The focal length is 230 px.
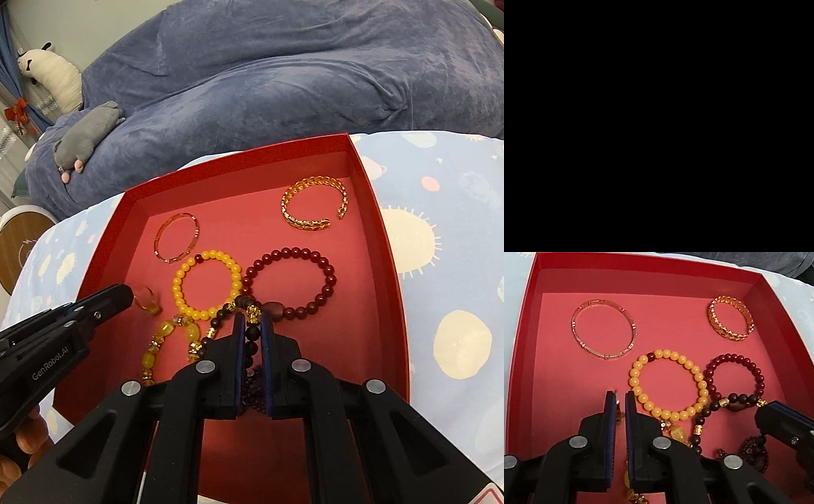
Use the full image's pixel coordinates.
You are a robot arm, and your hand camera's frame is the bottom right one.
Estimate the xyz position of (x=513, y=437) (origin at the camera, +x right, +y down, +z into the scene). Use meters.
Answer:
(-0.073, 0.034, 0.099)

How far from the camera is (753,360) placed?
0.745 feet

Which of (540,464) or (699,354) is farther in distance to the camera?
(699,354)

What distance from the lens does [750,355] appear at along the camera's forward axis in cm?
22.8

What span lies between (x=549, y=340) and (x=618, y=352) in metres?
0.059

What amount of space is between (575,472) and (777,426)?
0.125m

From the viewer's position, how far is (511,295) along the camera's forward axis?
0.571ft

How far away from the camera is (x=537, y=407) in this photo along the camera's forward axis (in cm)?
14.5

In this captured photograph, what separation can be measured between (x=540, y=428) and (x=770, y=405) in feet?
0.523

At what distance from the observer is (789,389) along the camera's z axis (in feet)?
0.694

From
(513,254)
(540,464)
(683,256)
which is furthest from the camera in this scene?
(683,256)

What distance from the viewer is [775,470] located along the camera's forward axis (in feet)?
0.592

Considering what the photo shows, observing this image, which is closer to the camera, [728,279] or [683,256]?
[728,279]

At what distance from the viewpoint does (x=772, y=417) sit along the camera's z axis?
14.4 centimetres

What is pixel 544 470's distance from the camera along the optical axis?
64 millimetres

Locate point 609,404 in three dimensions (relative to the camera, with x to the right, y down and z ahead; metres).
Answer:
(-0.023, 0.013, 0.106)

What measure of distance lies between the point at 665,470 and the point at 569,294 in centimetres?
18.2
